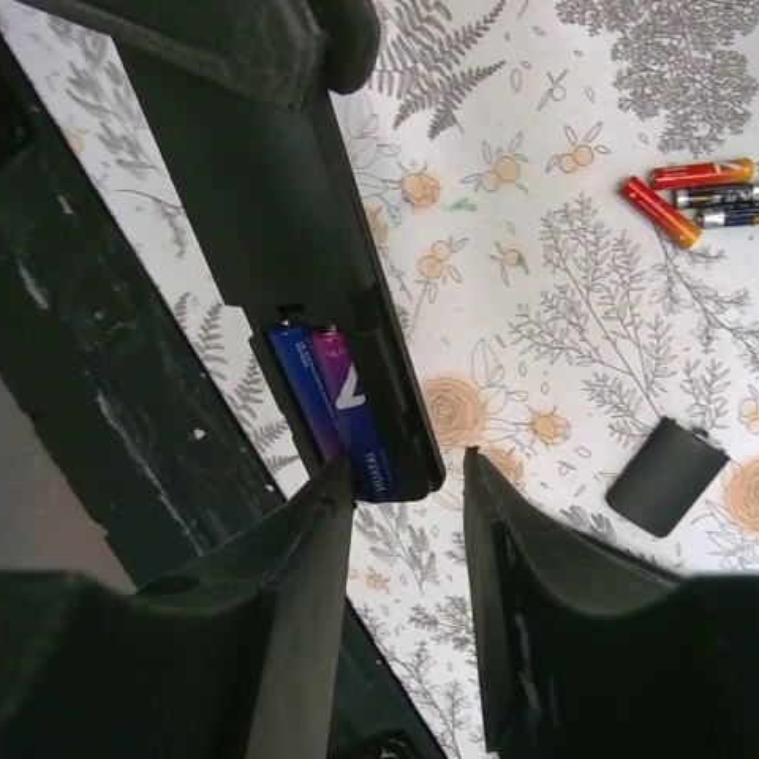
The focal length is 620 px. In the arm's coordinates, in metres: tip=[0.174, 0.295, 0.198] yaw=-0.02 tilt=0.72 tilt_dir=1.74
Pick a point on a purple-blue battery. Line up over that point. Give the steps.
Purple-blue battery: pixel (367, 451)
Spot straight below the gripper: (409, 466)
Error right in the picture ≈ -0.008 m
Error up in the picture ≈ 0.005 m
Picture right, in the arm's axes = (cos(yaw), sin(yaw)) = (cos(-0.02), sin(-0.02)) = (1.000, -0.020)
Picture up, in the arm's axes = (-sin(yaw), cos(yaw)) = (0.020, 1.000)
Move = error right × picture right + error up × picture up = -0.008 × (1.000, -0.020) + 0.005 × (0.020, 1.000) = (-0.008, 0.005) m
Target = tip + move = (0.174, 0.295) + (-0.008, 0.005) = (0.166, 0.300) m
Length of the move = √((-0.008)² + 0.005²) = 0.009 m
Lined up before the move (within 0.02 m)? 0.009 < 0.02, so yes
